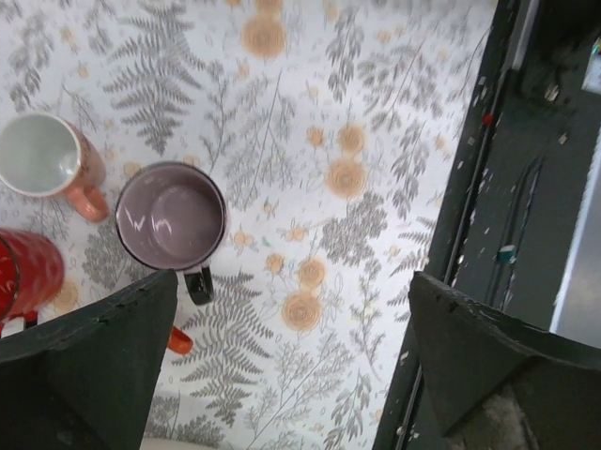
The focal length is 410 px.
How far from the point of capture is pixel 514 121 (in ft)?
1.472

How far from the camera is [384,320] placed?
0.427 m

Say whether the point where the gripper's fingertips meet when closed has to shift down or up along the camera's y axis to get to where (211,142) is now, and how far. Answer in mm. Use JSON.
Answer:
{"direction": "up", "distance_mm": 105}

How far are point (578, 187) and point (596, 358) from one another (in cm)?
46.3

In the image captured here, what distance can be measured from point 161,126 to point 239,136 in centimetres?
8.1

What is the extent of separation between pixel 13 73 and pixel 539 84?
0.552 meters

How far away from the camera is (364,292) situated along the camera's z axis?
1.399 feet

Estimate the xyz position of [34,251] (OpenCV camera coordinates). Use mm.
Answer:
(-231, 23, 344)

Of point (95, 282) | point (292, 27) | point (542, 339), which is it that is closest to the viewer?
point (542, 339)

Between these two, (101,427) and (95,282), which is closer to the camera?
(101,427)

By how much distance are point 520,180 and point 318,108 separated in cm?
23.7

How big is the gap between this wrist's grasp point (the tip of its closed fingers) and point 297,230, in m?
0.273

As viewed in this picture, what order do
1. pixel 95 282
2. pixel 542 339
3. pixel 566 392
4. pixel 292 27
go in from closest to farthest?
pixel 566 392 < pixel 542 339 < pixel 95 282 < pixel 292 27

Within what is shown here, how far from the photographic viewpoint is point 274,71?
1.397 ft

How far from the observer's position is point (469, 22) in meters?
0.450

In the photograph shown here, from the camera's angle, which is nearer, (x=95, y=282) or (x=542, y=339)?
(x=542, y=339)

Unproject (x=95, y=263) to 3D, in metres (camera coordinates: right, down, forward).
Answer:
(-0.206, 0.039, 0.400)

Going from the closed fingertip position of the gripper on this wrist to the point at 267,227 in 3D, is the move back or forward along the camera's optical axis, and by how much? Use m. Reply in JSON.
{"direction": "forward", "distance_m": 0.270}

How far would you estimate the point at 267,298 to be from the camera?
41.6 centimetres

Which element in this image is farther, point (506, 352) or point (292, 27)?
point (292, 27)

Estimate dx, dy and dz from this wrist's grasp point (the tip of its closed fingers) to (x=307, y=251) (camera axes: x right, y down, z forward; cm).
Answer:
(1.1, 0.8, 27.3)

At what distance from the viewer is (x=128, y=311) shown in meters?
0.105

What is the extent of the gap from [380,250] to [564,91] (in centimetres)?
27.2

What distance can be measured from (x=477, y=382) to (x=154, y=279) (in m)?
0.097

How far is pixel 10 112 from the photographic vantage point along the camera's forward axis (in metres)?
0.398

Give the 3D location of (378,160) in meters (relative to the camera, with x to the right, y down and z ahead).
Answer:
(0.083, -0.068, 0.433)

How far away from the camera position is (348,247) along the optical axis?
0.426m
